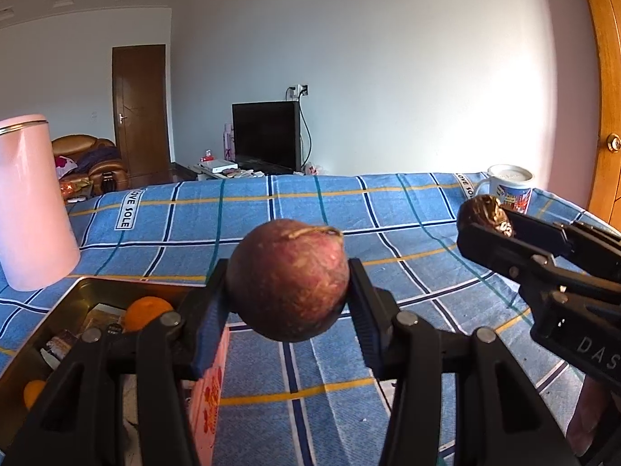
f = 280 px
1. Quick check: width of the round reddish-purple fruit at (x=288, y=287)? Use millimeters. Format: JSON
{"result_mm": 44}
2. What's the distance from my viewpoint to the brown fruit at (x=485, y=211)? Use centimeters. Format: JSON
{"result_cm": 12.0}
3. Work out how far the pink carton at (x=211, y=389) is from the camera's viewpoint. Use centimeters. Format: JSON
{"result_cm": 13.9}
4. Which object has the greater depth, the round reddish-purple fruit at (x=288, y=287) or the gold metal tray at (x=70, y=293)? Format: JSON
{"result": "gold metal tray"}
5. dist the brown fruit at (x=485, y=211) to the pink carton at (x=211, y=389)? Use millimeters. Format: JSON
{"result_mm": 192}
